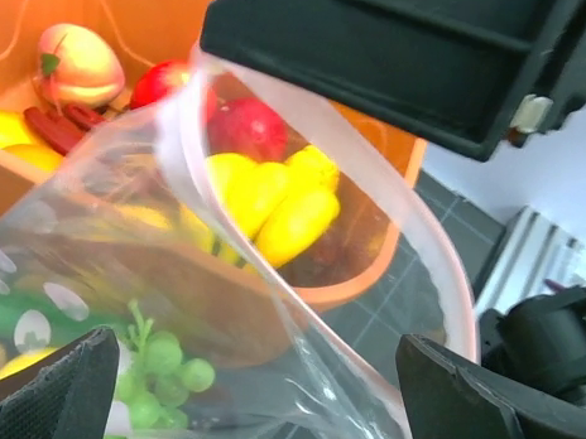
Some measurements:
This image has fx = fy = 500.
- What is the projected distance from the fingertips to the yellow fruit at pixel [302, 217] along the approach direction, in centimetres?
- 17.3 cm.
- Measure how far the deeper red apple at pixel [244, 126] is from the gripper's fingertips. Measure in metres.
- 0.337 m.
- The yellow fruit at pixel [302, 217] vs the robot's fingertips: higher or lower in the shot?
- Higher.
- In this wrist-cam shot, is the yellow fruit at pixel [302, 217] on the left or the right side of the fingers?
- Right.
